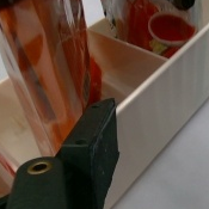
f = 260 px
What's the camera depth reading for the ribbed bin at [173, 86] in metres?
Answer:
approximately 0.163 meters
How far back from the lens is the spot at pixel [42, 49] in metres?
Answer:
approximately 0.097 meters
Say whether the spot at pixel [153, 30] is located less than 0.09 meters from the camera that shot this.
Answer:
no
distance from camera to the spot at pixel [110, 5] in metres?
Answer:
approximately 0.249 meters
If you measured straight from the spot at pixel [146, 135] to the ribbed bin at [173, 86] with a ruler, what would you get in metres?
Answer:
approximately 0.037 meters
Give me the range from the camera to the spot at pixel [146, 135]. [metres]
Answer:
approximately 0.168 meters
